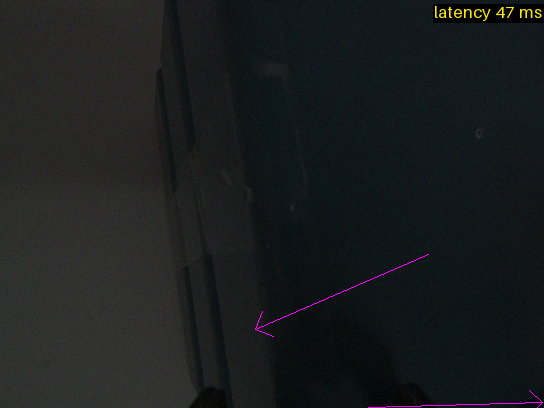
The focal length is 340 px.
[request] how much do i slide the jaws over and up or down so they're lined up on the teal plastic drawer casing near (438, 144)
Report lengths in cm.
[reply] right by 4.8 cm and up by 4.9 cm
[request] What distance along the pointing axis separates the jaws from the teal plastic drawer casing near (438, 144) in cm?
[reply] around 6.5 cm
